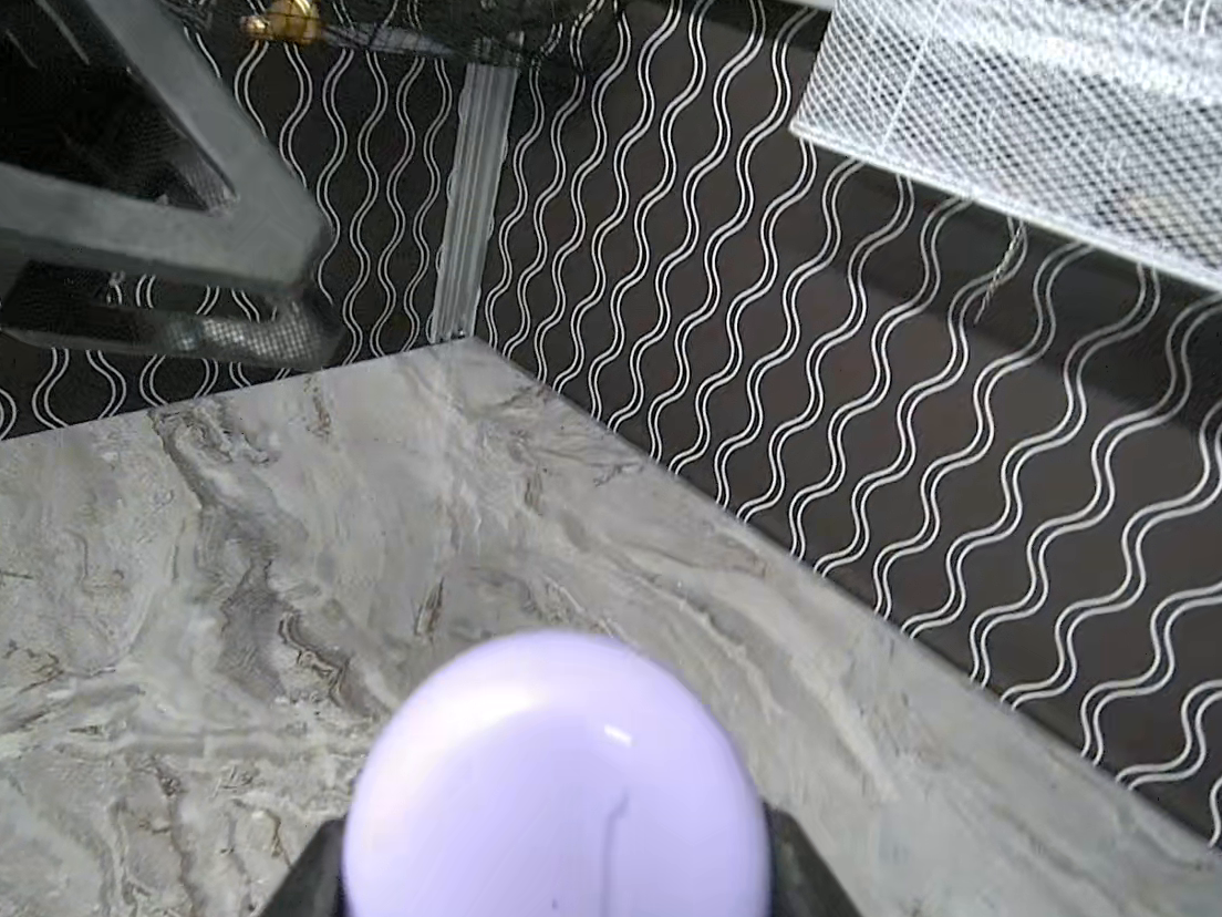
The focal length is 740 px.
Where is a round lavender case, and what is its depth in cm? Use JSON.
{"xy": [553, 841], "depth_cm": 7.8}
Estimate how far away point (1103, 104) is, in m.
0.37
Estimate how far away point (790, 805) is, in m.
0.43
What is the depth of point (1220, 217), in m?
0.35
